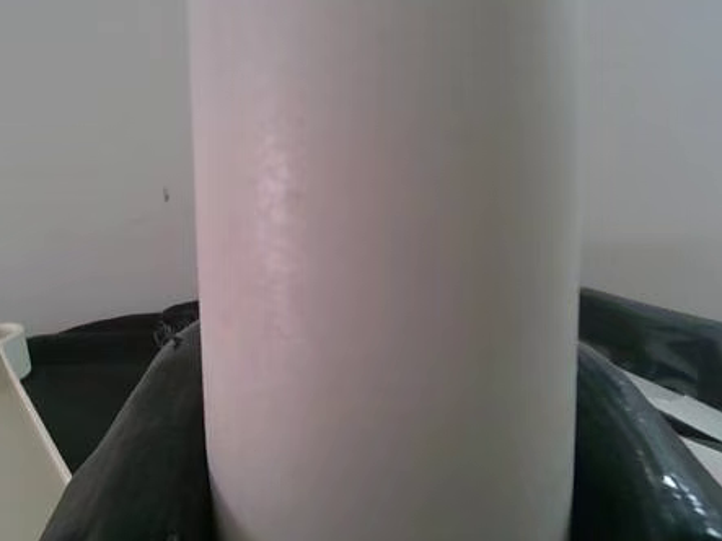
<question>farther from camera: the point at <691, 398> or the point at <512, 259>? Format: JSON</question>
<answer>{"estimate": "point at <691, 398>"}</answer>
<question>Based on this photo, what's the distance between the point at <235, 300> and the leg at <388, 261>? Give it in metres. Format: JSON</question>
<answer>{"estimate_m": 0.015}</answer>
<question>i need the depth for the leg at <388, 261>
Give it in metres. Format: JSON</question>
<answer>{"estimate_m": 0.056}</answer>
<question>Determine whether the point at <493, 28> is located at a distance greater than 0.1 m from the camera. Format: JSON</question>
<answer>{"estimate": false}</answer>
